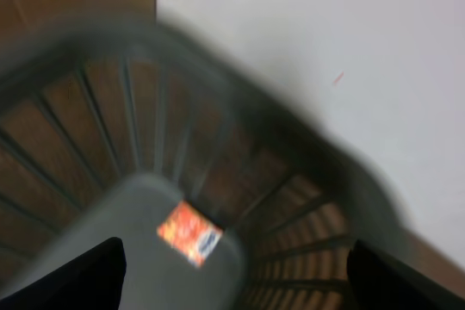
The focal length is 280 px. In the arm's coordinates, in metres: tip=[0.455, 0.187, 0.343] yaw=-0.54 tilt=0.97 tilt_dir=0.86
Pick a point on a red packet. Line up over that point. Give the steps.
Red packet: pixel (186, 231)
Going straight down, the gripper lands at: (174, 291)
Offset right in the picture ≈ 0.008 m
Offset up in the picture ≈ 0.080 m
Picture right, in the arm's axes = (cos(yaw), sin(yaw)) = (cos(-0.54), sin(-0.54)) = (0.858, -0.514)
Picture up, in the arm's axes = (-sin(yaw), cos(yaw)) = (0.514, 0.858)
Move = offset right × picture right + offset up × picture up = 0.008 × (0.858, -0.514) + 0.080 × (0.514, 0.858) = (0.048, 0.065) m
Goal = tip + move = (0.455, 0.187) + (0.048, 0.065) = (0.503, 0.252) m
Distance to move = √(0.048² + 0.065²) = 0.081 m
Already lined up (within 0.02 m)? 0.081 ≥ 0.02, so no
